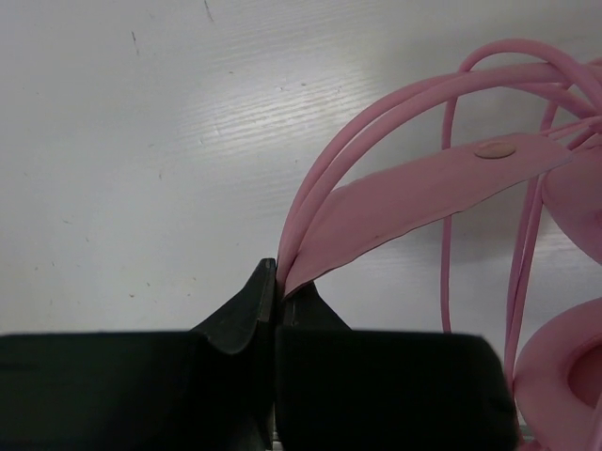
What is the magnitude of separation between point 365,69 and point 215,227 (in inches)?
6.84

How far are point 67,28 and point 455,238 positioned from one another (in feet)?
1.122

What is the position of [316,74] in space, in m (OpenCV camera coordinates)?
(0.011, -0.109, 0.260)

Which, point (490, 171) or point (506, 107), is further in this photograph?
point (506, 107)

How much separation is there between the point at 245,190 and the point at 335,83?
4.27 inches

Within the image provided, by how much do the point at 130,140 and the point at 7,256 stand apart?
0.685 ft

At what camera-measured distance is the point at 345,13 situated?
0.799 ft

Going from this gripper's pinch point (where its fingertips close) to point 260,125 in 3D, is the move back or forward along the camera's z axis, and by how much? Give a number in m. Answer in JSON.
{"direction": "forward", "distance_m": 0.132}

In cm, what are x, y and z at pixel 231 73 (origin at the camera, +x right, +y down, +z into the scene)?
(-5.1, -11.5, 27.2)

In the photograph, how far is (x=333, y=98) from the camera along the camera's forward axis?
264mm

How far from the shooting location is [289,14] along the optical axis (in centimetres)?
25.0

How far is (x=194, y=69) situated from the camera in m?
0.277

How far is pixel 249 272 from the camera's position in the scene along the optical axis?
1.076 ft

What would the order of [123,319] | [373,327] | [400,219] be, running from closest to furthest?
[400,219], [373,327], [123,319]

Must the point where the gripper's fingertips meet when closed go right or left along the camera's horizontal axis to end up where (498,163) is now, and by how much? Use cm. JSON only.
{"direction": "right", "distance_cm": 6.7}

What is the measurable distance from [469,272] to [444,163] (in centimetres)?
19.4

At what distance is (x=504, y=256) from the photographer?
0.277 m

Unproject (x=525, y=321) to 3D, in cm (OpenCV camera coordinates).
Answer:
(17.8, 7.4, 29.0)

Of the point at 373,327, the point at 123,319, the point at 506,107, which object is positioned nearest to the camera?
the point at 506,107

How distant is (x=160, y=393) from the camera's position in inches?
1.24

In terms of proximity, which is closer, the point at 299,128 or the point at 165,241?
the point at 299,128

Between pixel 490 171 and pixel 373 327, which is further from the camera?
pixel 373 327

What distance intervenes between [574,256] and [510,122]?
0.364 ft

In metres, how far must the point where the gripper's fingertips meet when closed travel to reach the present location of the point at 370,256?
0.163

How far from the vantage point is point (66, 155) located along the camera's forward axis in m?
0.325

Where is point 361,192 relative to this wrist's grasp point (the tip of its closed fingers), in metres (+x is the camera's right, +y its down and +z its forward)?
(0.026, -0.029, -0.026)

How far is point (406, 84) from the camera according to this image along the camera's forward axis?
25.1 cm
